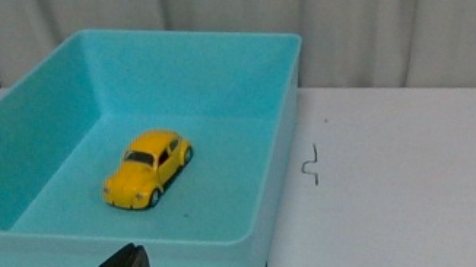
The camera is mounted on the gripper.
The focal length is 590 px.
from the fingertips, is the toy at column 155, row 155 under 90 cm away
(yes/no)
Yes.
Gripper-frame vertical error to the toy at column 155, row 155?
Down 20.3 cm.
